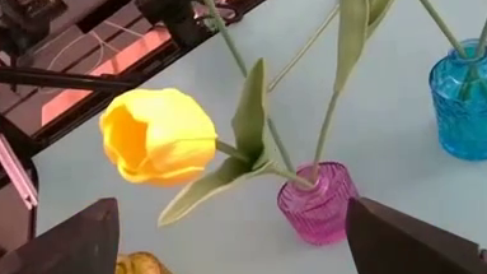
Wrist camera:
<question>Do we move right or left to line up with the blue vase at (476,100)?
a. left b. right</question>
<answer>b</answer>
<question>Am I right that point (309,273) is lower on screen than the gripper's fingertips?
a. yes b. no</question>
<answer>a</answer>
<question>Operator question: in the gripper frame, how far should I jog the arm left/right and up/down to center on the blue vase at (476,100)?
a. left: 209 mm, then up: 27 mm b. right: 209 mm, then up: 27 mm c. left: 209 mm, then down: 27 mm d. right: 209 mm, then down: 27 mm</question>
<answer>d</answer>
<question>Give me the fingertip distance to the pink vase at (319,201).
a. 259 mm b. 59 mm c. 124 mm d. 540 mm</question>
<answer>a</answer>
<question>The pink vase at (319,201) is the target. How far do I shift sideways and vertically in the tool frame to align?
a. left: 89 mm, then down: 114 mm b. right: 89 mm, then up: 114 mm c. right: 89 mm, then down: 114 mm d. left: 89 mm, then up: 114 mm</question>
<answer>c</answer>
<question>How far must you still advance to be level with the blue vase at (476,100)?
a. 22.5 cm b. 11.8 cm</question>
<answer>a</answer>
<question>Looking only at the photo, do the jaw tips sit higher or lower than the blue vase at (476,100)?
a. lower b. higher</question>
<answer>a</answer>
